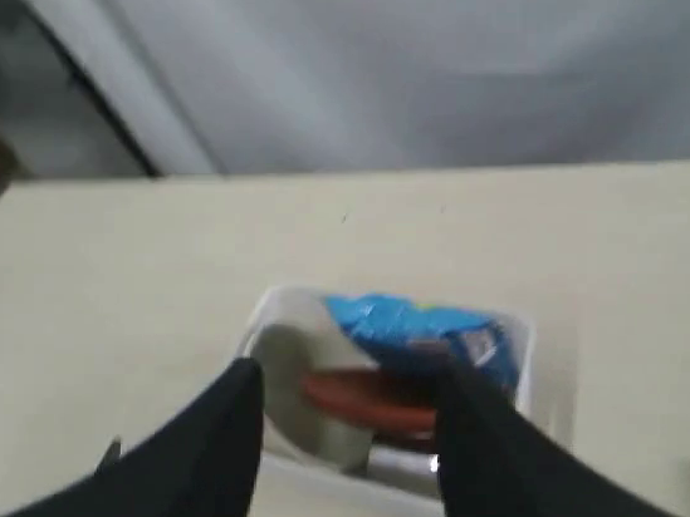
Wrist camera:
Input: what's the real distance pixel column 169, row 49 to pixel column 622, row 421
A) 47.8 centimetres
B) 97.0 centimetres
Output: B
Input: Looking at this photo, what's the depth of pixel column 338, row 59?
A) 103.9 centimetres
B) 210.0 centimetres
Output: A
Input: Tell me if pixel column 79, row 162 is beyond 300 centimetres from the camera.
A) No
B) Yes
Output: A
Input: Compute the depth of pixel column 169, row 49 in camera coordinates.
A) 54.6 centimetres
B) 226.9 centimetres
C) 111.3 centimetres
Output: C
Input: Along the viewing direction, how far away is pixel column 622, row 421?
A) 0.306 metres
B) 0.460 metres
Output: B
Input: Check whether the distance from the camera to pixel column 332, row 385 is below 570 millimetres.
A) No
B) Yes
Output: B
